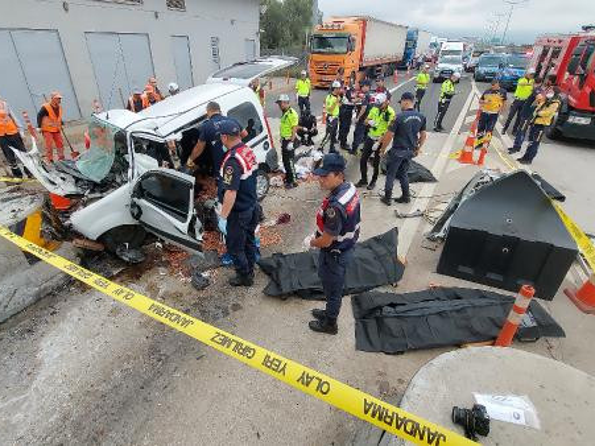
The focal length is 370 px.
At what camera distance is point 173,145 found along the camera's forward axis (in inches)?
235

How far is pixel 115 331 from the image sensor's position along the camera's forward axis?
4102 millimetres

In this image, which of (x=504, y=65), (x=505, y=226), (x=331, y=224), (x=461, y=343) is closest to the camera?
(x=331, y=224)

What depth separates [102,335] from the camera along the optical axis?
4.04m

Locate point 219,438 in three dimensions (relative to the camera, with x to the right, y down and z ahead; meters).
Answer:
(-0.65, 1.79, 3.04)

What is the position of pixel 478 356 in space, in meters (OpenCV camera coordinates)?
(1.46, 1.08, 2.97)

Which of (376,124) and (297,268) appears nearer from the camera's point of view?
(297,268)

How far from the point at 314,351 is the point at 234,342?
5.47ft

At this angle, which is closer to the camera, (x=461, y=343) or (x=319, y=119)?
(x=461, y=343)

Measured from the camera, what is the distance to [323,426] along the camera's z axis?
3165 mm

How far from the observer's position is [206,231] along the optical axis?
599 cm

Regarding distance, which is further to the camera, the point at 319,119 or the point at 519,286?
the point at 319,119

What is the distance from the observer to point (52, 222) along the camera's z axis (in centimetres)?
479

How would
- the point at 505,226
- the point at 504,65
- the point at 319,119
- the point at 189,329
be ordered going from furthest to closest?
1. the point at 504,65
2. the point at 319,119
3. the point at 505,226
4. the point at 189,329

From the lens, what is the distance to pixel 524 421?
2454 mm

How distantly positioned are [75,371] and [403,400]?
3.11 meters

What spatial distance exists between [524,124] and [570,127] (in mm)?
1403

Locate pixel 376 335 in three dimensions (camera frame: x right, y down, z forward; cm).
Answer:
(88, 125, 408)

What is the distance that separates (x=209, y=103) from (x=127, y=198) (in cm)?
188

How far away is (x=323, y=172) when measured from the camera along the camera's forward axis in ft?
10.7

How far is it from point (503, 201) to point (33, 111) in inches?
521

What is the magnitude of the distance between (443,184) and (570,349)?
16.4ft

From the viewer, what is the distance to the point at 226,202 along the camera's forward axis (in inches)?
159
